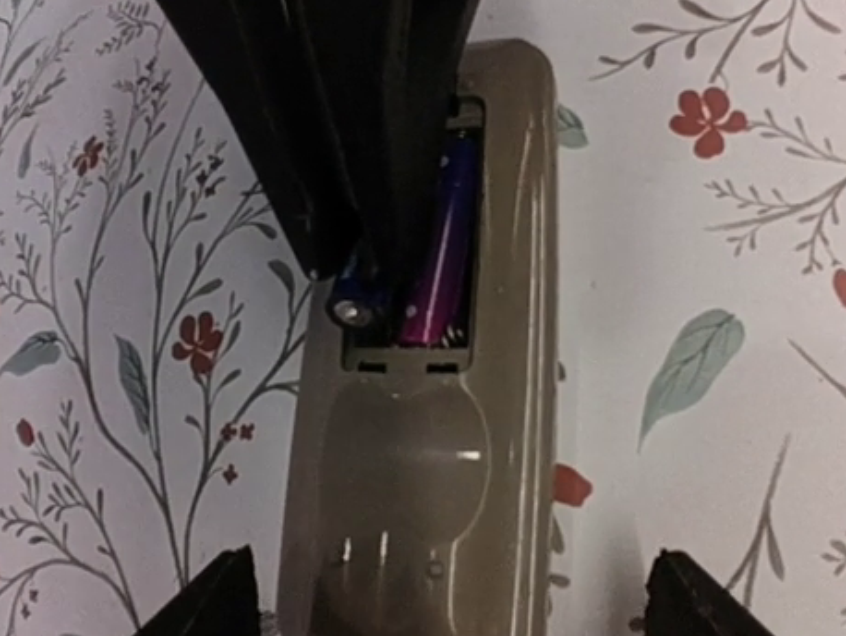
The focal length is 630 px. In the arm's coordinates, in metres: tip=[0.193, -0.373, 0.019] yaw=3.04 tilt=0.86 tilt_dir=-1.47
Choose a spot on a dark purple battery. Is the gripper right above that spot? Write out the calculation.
Dark purple battery: pixel (433, 307)
Going straight down, the gripper lands at: (453, 586)
Gap right in the picture ≈ -0.003 m
Gap up in the picture ≈ 0.047 m
Picture right, in the arm's axes = (cos(yaw), sin(yaw)) = (cos(3.04), sin(3.04)) = (-0.995, 0.101)
Picture up, in the arm's axes = (-sin(yaw), cos(yaw)) = (-0.101, -0.995)
Move = gap right · picture right + gap up · picture up = -0.003 · (-0.995, 0.101) + 0.047 · (-0.101, -0.995) = (-0.002, -0.047) m
Target = tip + move = (0.193, -0.373) + (-0.002, -0.047) = (0.191, -0.420) m
Distance to move = √((-0.002)² + (-0.047)²) = 0.047 m
Lined up (within 0.02 m)? 0.047 ≥ 0.02, so no
